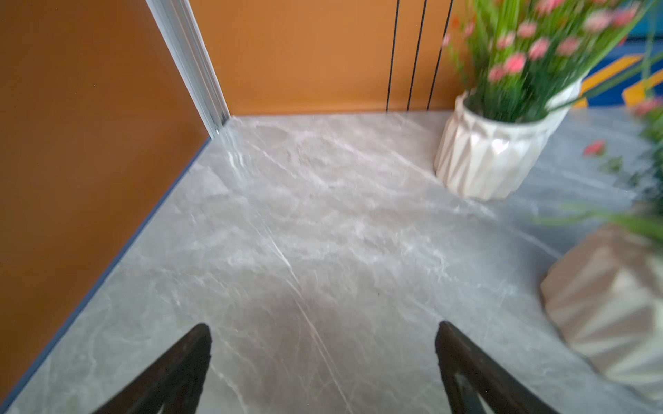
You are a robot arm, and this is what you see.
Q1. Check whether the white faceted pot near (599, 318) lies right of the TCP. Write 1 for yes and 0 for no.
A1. 1

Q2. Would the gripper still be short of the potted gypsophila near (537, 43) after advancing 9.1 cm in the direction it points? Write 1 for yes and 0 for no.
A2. 1

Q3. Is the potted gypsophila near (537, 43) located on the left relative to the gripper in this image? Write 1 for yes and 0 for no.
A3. 0

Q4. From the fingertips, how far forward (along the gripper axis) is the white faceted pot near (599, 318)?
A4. about 34 mm

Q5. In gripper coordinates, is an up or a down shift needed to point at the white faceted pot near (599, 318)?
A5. down

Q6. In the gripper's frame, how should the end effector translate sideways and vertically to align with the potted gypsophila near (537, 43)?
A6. 147 mm to the right, 108 mm up

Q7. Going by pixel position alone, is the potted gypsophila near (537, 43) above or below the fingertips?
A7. above

